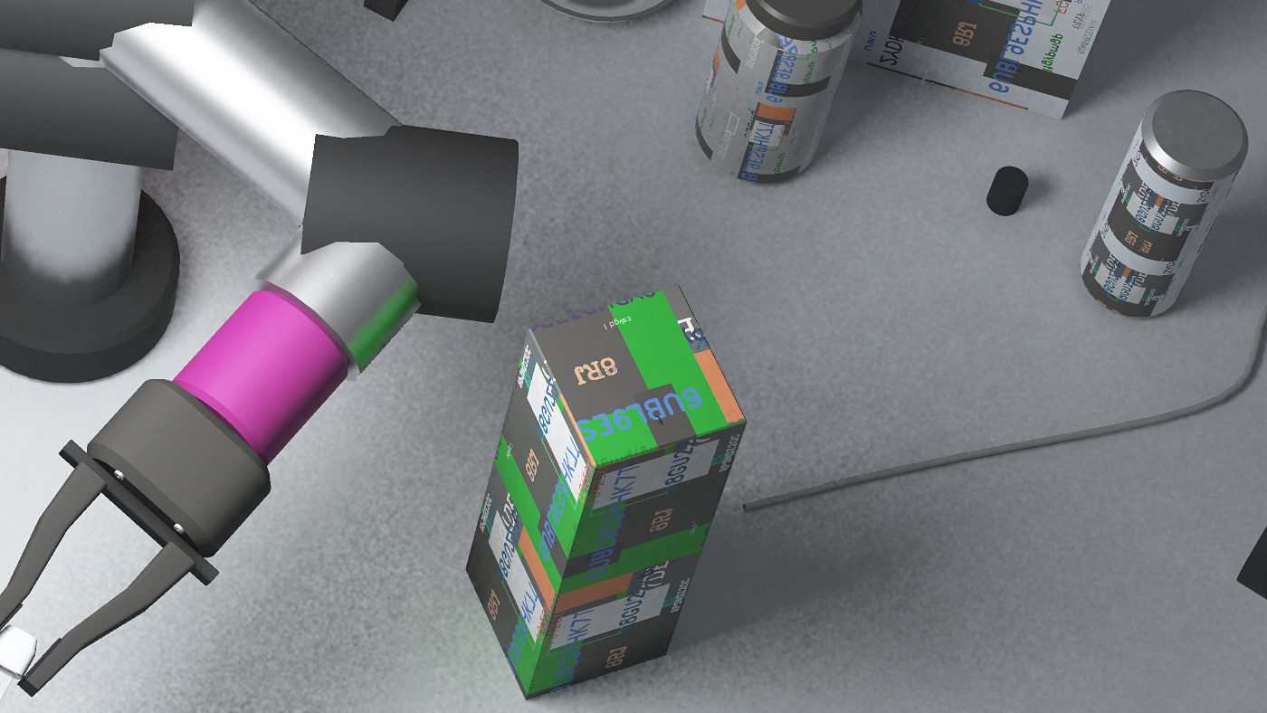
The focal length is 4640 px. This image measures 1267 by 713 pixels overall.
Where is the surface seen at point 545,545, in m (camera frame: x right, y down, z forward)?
(-0.040, 0.085, 2.080)

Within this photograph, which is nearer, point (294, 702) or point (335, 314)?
point (335, 314)

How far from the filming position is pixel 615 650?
2166mm

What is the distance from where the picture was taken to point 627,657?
217.9 centimetres

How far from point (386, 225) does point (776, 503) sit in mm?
322

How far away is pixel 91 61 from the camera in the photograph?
2046 millimetres

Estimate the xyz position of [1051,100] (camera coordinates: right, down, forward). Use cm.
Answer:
(21.5, -13.1, 238.4)

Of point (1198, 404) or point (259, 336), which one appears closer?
point (259, 336)

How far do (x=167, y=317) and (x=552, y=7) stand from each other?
27.2 cm

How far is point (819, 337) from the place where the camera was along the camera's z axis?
230.4 cm

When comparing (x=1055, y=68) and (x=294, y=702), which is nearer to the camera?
(x=294, y=702)

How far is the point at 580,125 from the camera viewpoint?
92.43 inches

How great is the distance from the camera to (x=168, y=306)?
7.291ft

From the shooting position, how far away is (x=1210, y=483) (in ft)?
7.530

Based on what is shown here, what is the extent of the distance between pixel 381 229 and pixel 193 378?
104 millimetres

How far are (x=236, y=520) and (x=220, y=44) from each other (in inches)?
8.21

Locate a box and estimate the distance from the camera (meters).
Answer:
(603, 489), 2.010 meters

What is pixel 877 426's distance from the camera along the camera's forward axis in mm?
2282
